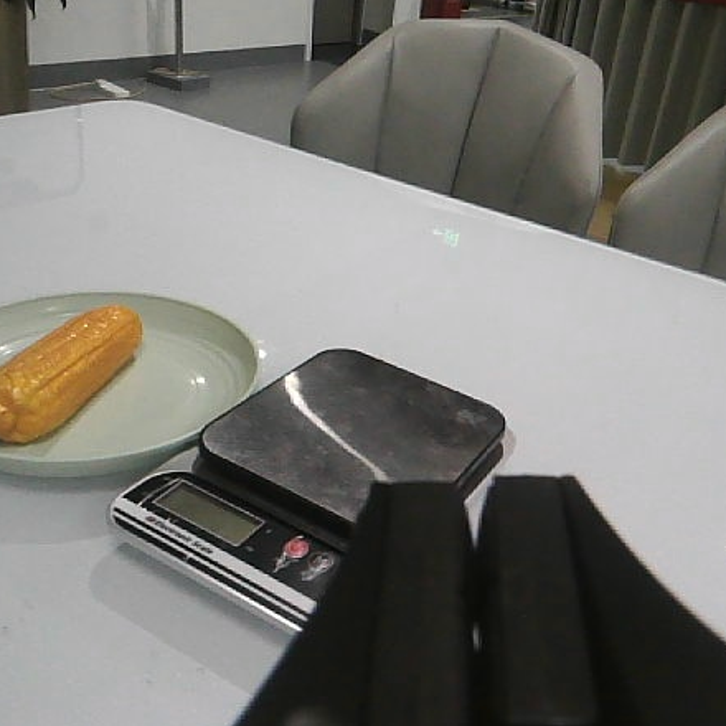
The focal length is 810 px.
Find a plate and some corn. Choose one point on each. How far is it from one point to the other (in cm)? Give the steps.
Plate: pixel (193, 365), depth: about 55.0 cm
Corn: pixel (28, 396), depth: about 44.0 cm
Offset across the image: about 5.3 cm
Depth offset = 55.0 - 44.0 = 11.0 cm
Straight-line distance = sqrt(offset across the image^2 + depth offset^2) = sqrt(5.3^2 + 11.0^2) = 12.2 cm
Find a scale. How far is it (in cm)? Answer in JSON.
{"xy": [253, 512], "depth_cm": 41.0}
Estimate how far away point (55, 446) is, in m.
0.456
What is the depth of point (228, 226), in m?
0.796
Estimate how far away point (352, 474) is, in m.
0.427
